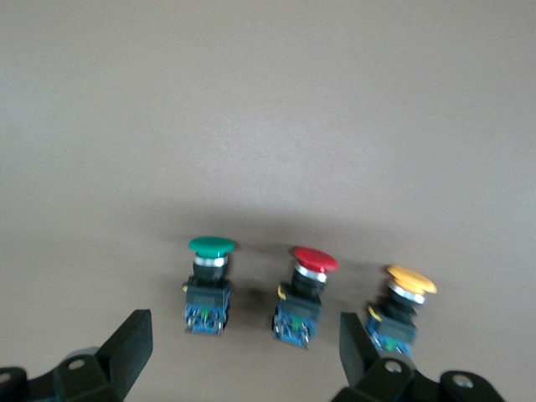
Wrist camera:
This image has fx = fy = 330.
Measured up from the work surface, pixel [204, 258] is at 2.8 cm.
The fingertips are 13.1 cm off the work surface.
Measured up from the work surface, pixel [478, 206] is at 0.0 cm.
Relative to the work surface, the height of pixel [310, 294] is 2.2 cm.
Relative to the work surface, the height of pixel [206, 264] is 2.7 cm.
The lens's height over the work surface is 29.2 cm.
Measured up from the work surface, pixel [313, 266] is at 2.3 cm.
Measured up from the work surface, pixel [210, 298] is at 2.7 cm.
